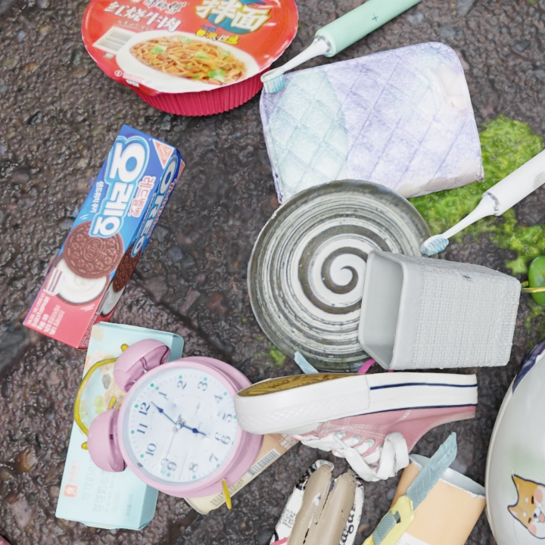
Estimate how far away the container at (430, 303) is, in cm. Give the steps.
Edges: (360, 310), (517, 310)
Real span ≈ 13.7 cm
Span in pixels = 517 − 360 = 157 px
Focal length ≈ 690 px
Distance from the camera = focal length × real span / span in pixels = 690 × 13.7 / 157 = 60.2 cm
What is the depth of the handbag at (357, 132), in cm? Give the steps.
Edges: (267, 153), (472, 108)
Real span ≈ 19.8 cm
Span in pixels = √((472 − 267)² + (153 − 108)²) = 210 px
Distance from the camera = focal length × real span / span in pixels = 690 × 19.8 / 210 = 65.1 cm
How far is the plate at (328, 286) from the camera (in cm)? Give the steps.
Edges: (371, 182), (288, 356)
Real span ≈ 17.7 cm
Span in pixels = √((371 − 288)² + (356 − 182)²) = 193 px
Distance from the camera = focal length × real span / span in pixels = 690 × 17.7 / 193 = 63.3 cm
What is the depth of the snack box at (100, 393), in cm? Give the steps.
Edges: (137, 327), (102, 529)
Real span ≈ 18.6 cm
Span in pixels = √((137 − 102)² + (529 − 327)²) = 205 px
Distance from the camera = focal length × real span / span in pixels = 690 × 18.6 / 205 = 62.6 cm
